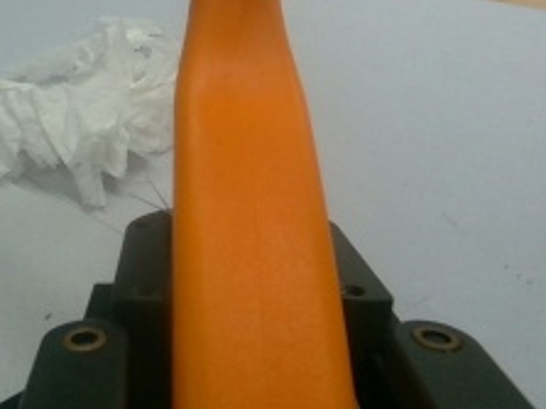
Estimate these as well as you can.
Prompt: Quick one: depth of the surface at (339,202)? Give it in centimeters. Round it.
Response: Approx. 24 cm.

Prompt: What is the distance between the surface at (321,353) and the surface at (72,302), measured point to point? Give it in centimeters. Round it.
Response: Approx. 15 cm.

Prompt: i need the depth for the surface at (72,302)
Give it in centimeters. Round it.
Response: Approx. 20 cm.

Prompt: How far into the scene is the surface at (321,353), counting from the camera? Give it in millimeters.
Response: Approx. 70 mm.

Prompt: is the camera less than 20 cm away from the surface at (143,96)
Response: No.

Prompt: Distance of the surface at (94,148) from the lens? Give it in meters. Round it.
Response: Approx. 0.23 m.

